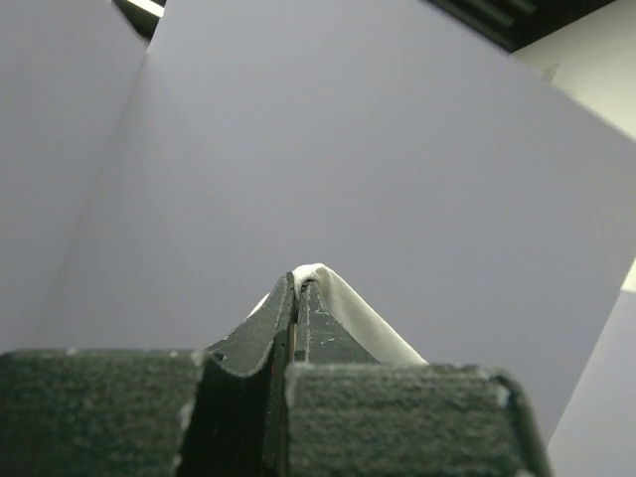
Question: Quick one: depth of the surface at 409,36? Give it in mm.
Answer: 773 mm

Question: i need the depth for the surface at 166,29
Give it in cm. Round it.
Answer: 71 cm

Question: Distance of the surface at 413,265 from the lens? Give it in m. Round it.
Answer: 0.84 m

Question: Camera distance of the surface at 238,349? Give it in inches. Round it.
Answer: 3 in

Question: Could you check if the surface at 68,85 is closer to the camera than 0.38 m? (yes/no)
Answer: no

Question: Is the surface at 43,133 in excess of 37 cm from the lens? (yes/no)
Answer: yes

